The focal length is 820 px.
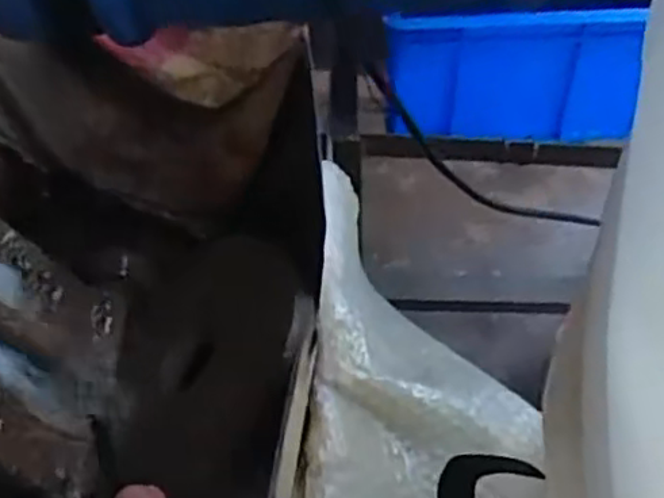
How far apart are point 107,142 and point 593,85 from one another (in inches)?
16.77

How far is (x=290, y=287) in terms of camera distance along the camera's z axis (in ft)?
1.668

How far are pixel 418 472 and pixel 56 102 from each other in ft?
1.245

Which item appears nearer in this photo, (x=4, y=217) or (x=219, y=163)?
(x=4, y=217)

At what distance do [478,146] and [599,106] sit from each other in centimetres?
11.5

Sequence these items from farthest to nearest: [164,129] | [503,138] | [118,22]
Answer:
[503,138]
[164,129]
[118,22]

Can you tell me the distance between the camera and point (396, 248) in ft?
5.275

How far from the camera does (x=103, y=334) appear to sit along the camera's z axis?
1.926 ft

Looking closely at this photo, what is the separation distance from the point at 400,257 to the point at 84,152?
991 mm

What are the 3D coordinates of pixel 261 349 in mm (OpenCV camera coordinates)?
(-44, 64, 514)

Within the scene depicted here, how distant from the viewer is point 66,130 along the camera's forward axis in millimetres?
634

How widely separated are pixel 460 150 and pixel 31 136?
0.413 meters

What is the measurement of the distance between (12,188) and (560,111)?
1.597 feet

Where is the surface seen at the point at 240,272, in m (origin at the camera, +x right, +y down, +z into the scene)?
(-0.060, 0.015, 0.529)

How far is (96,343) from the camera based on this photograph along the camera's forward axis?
57.6 cm

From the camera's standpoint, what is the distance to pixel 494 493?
1.875ft

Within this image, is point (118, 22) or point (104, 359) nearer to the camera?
point (118, 22)

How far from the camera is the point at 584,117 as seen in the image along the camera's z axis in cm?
78.3

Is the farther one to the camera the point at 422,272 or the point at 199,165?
the point at 422,272

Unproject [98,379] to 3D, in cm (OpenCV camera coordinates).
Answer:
(-16.3, 9.1, 56.0)

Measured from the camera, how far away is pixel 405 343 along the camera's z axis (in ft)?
2.044

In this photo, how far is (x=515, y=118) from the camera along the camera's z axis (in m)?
0.767

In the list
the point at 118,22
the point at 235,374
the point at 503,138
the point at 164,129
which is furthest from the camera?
the point at 503,138
